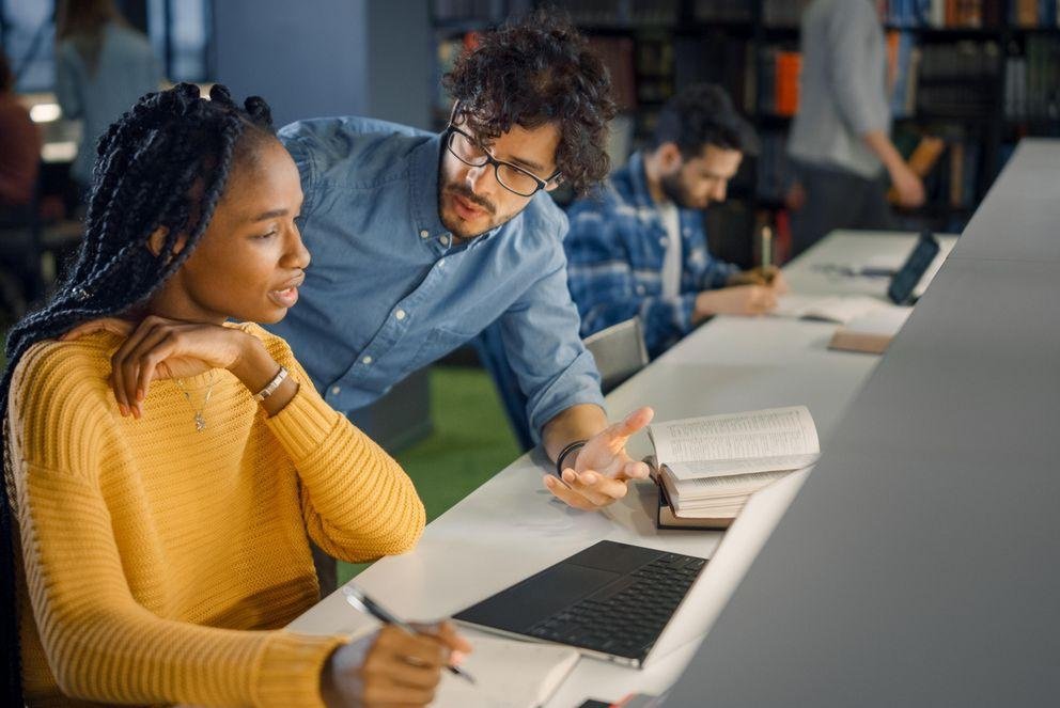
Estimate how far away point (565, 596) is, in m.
1.403
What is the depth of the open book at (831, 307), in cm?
311.9
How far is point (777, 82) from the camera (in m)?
5.352
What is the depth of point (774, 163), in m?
5.539
